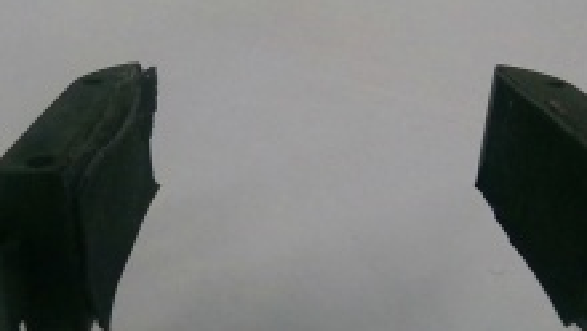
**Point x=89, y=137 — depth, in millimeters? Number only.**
81

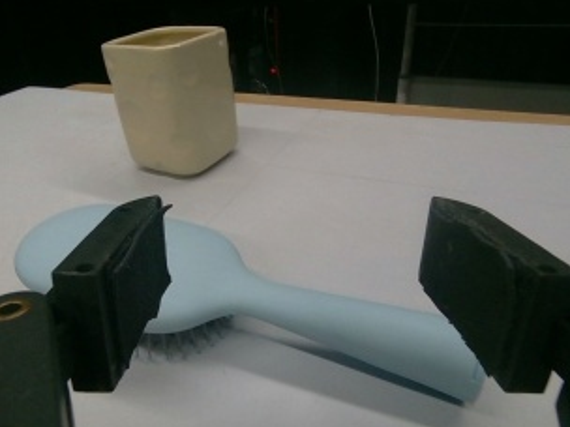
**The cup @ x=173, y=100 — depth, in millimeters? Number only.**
298

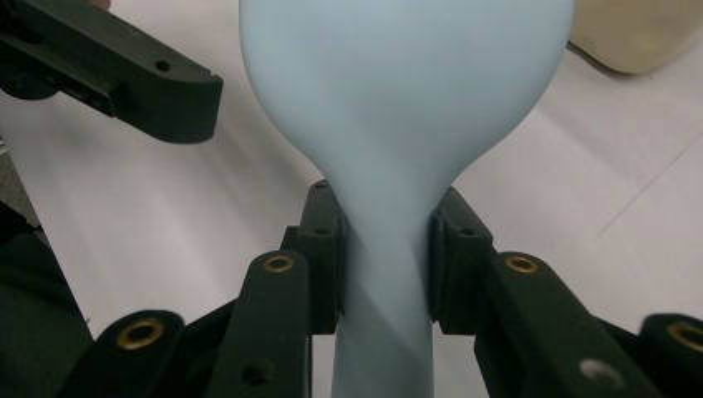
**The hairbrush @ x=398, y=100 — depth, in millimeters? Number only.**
66

